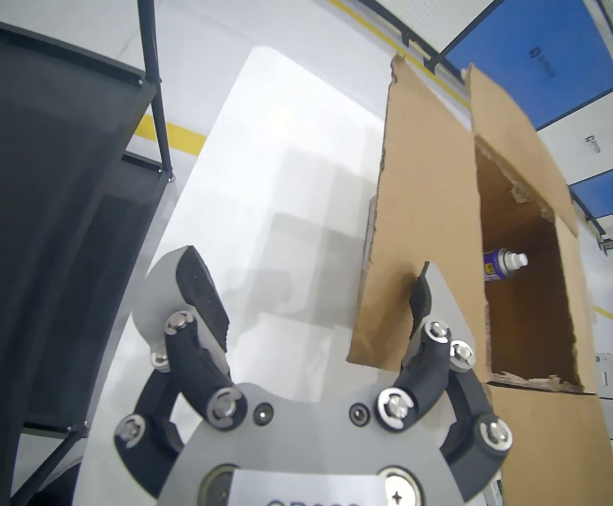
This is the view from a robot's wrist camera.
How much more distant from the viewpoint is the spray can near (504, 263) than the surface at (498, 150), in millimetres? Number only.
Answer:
66
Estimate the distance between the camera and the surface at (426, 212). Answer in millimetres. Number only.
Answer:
144
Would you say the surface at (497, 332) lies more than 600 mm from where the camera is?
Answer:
No
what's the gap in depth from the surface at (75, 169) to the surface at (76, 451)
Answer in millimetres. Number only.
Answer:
135
